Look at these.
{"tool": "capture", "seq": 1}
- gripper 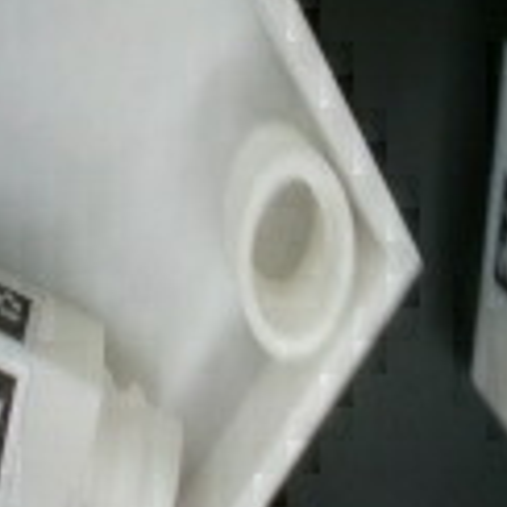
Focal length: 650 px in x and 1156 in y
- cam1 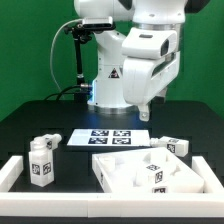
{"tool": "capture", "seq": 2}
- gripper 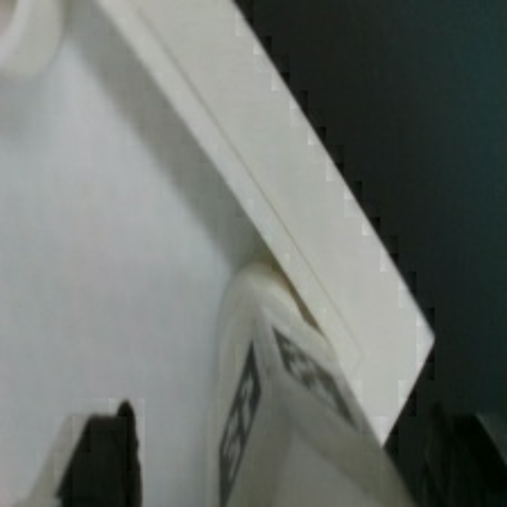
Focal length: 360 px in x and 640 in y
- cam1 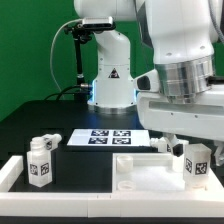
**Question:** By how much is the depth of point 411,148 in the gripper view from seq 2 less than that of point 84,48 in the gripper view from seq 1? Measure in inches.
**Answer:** 1.2 inches

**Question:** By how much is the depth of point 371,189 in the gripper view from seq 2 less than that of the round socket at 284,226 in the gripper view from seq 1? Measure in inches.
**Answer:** 2.0 inches

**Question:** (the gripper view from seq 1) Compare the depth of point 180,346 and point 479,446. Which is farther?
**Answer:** point 479,446

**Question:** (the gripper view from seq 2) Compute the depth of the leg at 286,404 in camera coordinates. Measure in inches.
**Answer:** 2.8 inches

